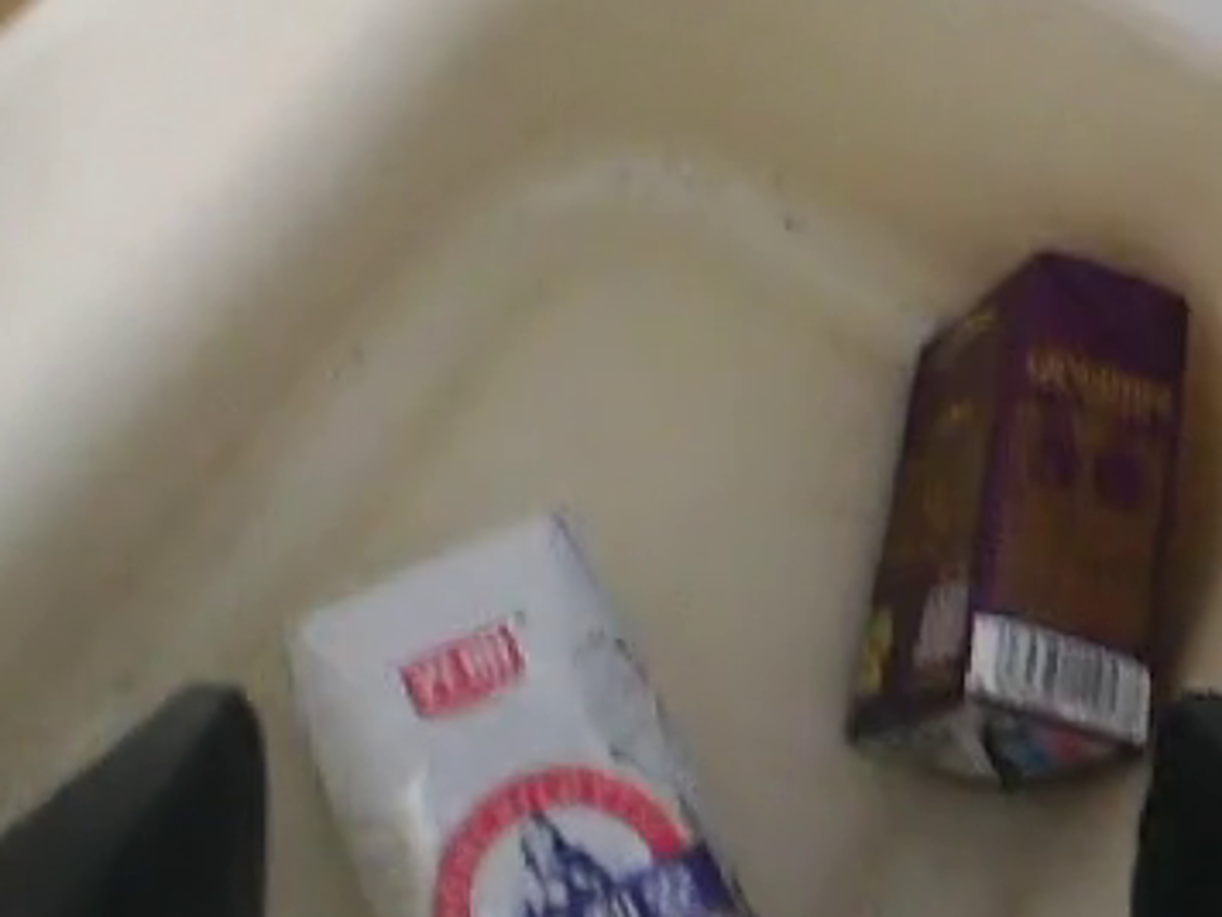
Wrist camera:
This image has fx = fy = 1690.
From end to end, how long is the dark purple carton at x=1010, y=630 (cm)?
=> 9.1
